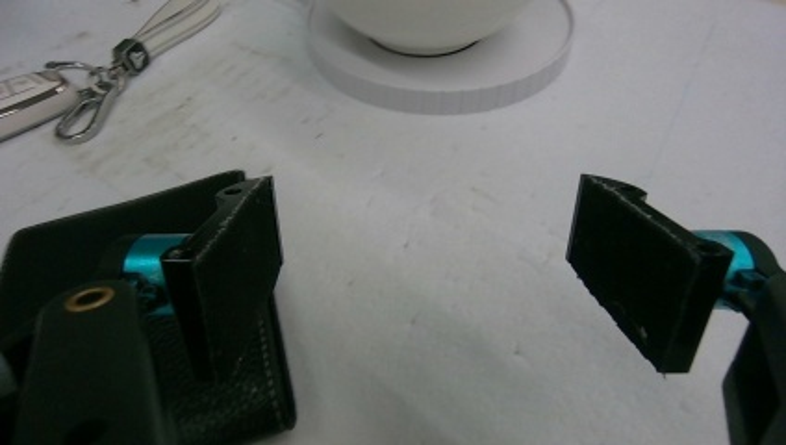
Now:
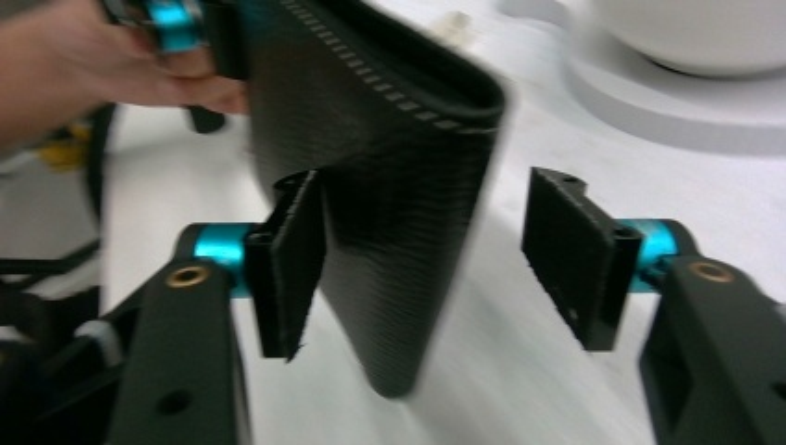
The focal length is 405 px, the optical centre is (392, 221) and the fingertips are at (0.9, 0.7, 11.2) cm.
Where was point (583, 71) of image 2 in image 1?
[320, 47]
